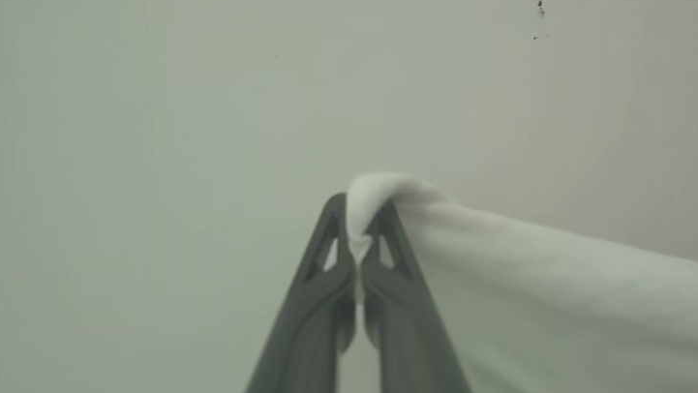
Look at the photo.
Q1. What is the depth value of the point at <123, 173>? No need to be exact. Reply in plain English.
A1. It's 12 inches away.

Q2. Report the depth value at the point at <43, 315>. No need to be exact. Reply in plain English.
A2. Around 13 inches.

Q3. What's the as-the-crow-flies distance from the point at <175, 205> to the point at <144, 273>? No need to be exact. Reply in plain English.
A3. Estimated: 2 inches.

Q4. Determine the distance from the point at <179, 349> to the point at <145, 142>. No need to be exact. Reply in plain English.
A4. Looks like 6 inches.

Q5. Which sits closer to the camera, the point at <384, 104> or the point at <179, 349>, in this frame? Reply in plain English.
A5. The point at <384, 104> is the nearer one.

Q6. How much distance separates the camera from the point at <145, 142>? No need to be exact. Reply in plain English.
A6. It's roughly 12 inches from the lens.

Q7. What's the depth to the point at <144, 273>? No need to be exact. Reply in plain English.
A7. It's about 13 inches away.

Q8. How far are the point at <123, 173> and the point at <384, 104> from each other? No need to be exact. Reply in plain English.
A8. Around 7 inches.

